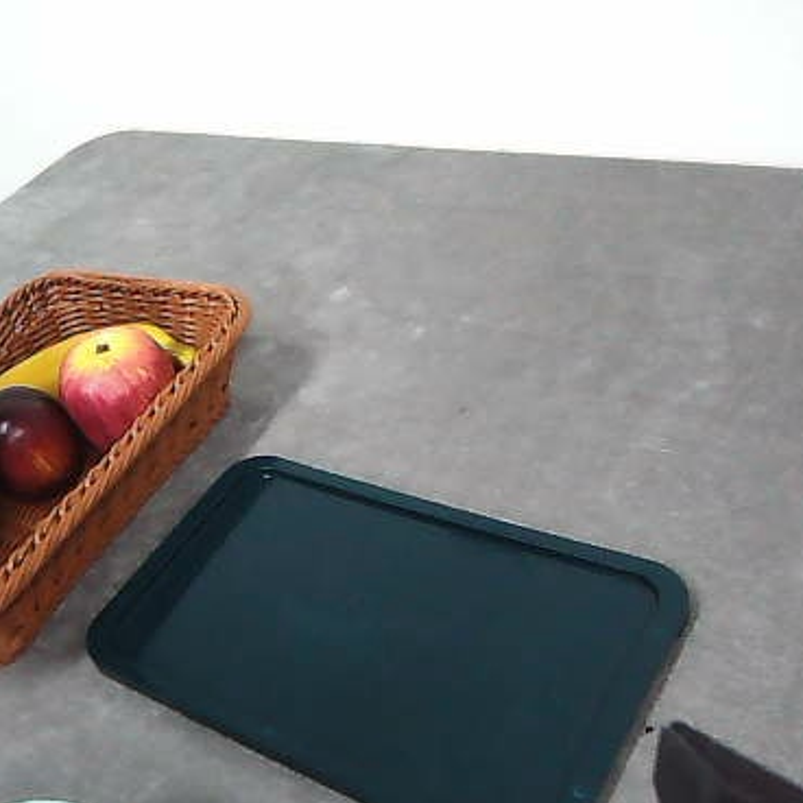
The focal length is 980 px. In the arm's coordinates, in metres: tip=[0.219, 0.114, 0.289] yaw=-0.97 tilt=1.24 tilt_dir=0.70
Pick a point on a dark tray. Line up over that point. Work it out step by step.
Dark tray: at (396, 642)
Spot straight below the gripper: below the picture
Offset right in the picture ≈ -0.021 m
Offset up in the picture ≈ 0.244 m
Picture right, in the arm's axes = (cos(yaw), sin(yaw)) = (cos(-0.97), sin(-0.97)) = (0.565, -0.825)
Picture up, in the arm's axes = (-sin(yaw), cos(yaw)) = (0.825, 0.565)
Move = offset right × picture right + offset up × picture up = -0.021 × (0.565, -0.825) + 0.244 × (0.825, 0.565) = (0.189, 0.155) m
Goal = tip + move = (0.219, 0.114) + (0.189, 0.155) = (0.408, 0.269) m
Distance to move = √(0.189² + 0.155²) = 0.244 m
Lined up before the move (within 0.02 m)? 0.244 ≥ 0.02, so no
